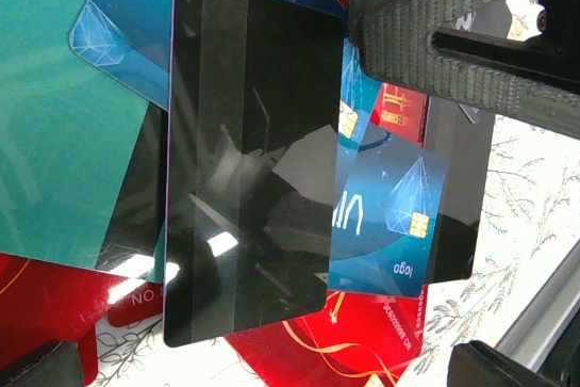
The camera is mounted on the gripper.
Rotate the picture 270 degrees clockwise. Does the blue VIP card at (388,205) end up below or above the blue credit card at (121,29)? above
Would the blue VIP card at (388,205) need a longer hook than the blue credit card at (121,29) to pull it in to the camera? yes
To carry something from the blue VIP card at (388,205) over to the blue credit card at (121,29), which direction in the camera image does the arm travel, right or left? left
